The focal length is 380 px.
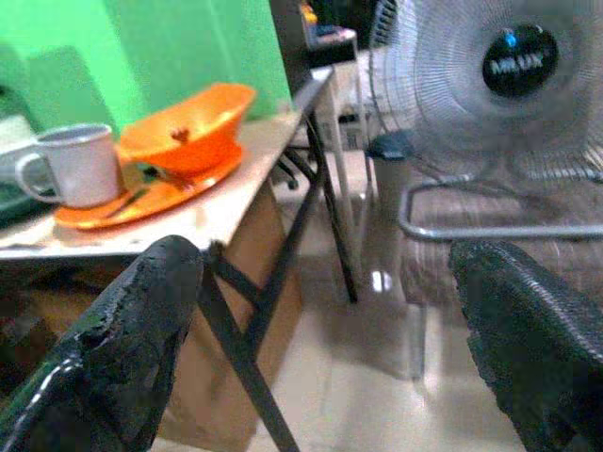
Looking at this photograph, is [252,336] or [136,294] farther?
[252,336]

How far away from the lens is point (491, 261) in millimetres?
81

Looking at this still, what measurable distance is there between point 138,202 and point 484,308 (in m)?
0.410

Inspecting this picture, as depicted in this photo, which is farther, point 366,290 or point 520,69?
point 366,290

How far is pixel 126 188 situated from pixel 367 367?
71.9 cm

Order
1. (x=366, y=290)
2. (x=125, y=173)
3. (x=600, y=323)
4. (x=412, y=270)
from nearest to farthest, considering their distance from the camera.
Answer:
(x=600, y=323) < (x=125, y=173) < (x=412, y=270) < (x=366, y=290)

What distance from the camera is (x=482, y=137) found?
618mm

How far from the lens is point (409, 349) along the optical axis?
94.7 centimetres

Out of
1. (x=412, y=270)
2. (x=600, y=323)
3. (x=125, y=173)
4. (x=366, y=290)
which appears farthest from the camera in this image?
(x=366, y=290)

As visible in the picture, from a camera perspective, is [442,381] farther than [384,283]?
No

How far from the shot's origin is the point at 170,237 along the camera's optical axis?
0.091m

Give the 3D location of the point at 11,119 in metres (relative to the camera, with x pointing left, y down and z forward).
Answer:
(0.506, -0.182, 0.660)

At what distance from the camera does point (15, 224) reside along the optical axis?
0.454 meters

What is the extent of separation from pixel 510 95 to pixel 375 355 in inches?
26.33

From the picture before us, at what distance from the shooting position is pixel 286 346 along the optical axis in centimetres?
102.2

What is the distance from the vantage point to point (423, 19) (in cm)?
56.8

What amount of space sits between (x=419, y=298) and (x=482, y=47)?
1.447 ft

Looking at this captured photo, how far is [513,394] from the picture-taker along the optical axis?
7.5 centimetres

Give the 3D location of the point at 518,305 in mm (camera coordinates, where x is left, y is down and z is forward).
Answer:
(-40, 15, 70)

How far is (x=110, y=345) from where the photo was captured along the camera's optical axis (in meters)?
0.060

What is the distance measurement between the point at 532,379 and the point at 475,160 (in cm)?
68.6

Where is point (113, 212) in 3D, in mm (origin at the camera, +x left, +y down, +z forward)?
(208, -12, 419)

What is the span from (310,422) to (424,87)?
0.730 m
